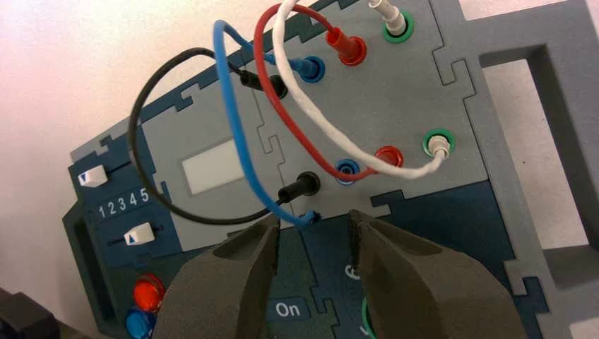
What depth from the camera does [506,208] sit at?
0.426 feet

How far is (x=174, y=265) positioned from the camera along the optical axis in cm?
22.6

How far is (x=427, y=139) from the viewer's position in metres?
0.138

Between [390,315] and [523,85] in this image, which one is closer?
[390,315]

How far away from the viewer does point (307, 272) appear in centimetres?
17.8

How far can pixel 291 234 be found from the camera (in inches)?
7.03

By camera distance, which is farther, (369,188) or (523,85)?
(523,85)

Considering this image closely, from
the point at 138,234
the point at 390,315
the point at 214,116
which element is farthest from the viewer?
the point at 138,234

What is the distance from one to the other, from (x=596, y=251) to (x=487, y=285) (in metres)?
0.108

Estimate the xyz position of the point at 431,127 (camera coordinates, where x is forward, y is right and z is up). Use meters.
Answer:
(0.139, 0.064, 0.020)

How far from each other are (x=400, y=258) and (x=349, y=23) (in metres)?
0.116

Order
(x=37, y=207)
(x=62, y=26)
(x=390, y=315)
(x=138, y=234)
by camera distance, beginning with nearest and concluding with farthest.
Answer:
1. (x=390, y=315)
2. (x=138, y=234)
3. (x=62, y=26)
4. (x=37, y=207)

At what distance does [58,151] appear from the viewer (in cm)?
42.7

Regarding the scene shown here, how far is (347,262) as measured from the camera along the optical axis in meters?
0.166

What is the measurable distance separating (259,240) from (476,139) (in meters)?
0.104

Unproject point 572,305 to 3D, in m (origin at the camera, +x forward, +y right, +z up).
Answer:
(0.125, 0.116, -0.056)

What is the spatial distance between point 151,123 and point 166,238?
8.6 centimetres

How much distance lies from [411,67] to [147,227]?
8.14 inches

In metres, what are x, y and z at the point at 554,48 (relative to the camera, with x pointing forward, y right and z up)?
(0.117, 0.102, 0.048)

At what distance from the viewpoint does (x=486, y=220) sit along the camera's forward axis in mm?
134

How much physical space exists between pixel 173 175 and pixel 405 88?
162 millimetres

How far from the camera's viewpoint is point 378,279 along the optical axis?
0.112 m

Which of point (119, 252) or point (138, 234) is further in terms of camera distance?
point (119, 252)
